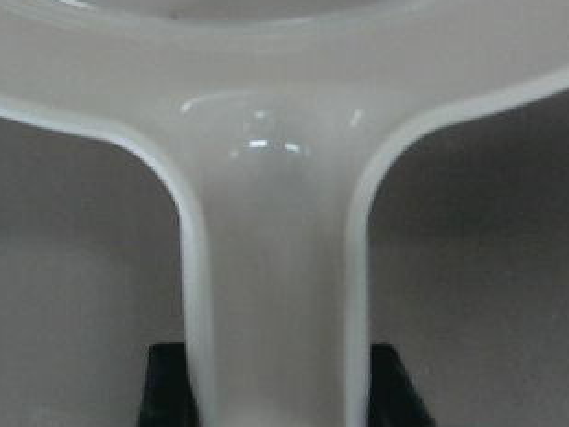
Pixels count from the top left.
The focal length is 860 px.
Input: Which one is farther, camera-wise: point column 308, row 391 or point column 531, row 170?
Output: point column 531, row 170
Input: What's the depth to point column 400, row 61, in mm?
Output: 168 mm
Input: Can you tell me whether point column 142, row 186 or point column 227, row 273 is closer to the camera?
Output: point column 227, row 273
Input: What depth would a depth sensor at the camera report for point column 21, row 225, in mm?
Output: 205 mm
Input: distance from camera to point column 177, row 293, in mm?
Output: 214 mm
